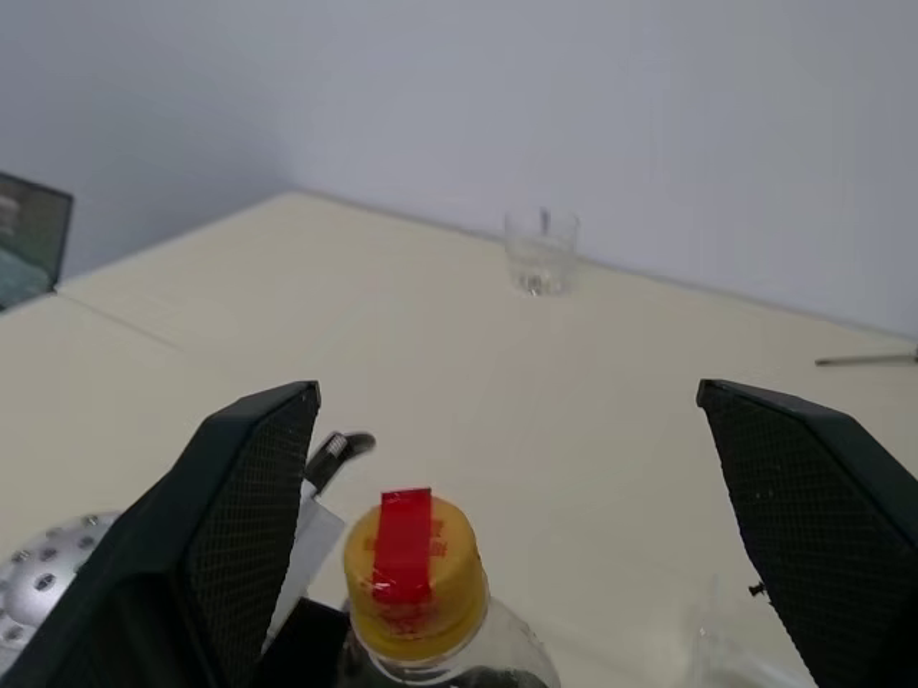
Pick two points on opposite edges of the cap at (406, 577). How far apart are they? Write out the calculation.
True span ≈ 2.7 cm
Endpoints: (348, 586), (481, 567)
Span in pixels = sqrt((481 - 348)^2 + (586 - 567)^2) = 134 px
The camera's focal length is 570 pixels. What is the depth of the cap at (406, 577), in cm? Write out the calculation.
Depth = focal length * true span / span in pixels = 570 * 2.7 / 134 = 11.5 cm
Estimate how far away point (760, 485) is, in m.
0.085
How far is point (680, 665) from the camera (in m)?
0.313
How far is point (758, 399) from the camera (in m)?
0.087
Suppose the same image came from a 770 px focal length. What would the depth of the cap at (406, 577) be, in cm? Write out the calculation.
Depth = focal length * true span / span in pixels = 770 * 2.7 / 134 = 15.5 cm
